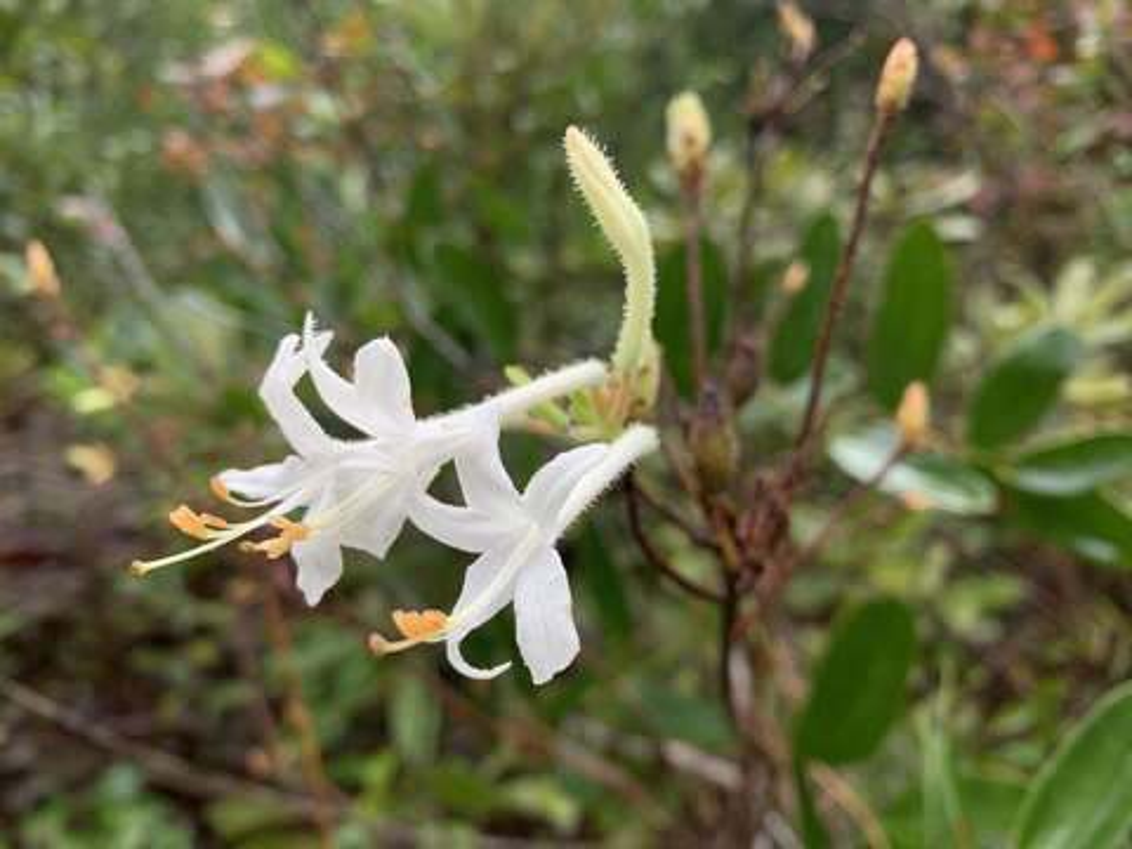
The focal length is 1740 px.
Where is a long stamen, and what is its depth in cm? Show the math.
Pixel: (218, 534)
Edge pixels: (130, 569), (305, 491)
Apparent size = sqrt((305 - 130)^2 + (569 - 491)^2) = 192 px
Physical size: about 2.5 cm
Depth = focal length * physical size / apparent size = 1740 * 2.5 / 192 = 22.7 cm
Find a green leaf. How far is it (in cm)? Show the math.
Pixel: (911, 314)
Edge pixels: (890, 409), (930, 225)
Apparent size = sqrt((930 - 890)^2 + (409 - 225)^2) = 188 px
Physical size: about 3.1 cm
Depth = focal length * physical size / apparent size = 1740 * 3.1 / 188 = 28.7 cm
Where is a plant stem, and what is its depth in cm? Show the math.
Pixel: (843, 277)
Edge pixels: (798, 456), (885, 112)
Apparent size = sqrt((885 - 798)^2 + (456 - 112)^2) = 355 px
Physical size: about 4.7 cm
Depth = focal length * physical size / apparent size = 1740 * 4.7 / 355 = 23.0 cm
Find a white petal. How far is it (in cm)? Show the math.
Pixel: (545, 616)
Edge pixels: (541, 550), (548, 680)
Apparent size = sqrt((548 - 541)^2 + (680 - 550)^2) = 130 px
Physical size: about 1.5 cm
Depth = focal length * physical size / apparent size = 1740 * 1.5 / 130 = 20.1 cm
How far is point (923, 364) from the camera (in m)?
0.29
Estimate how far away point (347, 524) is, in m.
0.21
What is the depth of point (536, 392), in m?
0.22
